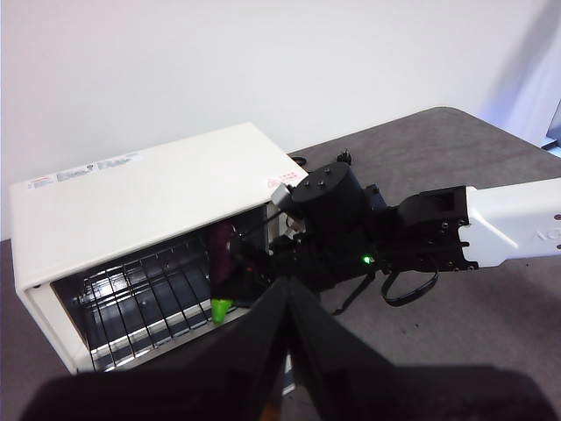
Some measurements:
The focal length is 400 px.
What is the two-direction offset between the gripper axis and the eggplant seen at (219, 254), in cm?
left: 9.5 cm, down: 17.9 cm
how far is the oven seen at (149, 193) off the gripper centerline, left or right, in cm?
left: 17.9 cm
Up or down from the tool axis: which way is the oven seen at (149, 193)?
down
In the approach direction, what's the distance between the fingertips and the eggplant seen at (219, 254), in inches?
15.4 in
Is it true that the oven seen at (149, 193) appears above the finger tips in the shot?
yes
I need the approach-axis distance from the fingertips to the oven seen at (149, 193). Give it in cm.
38.5 cm
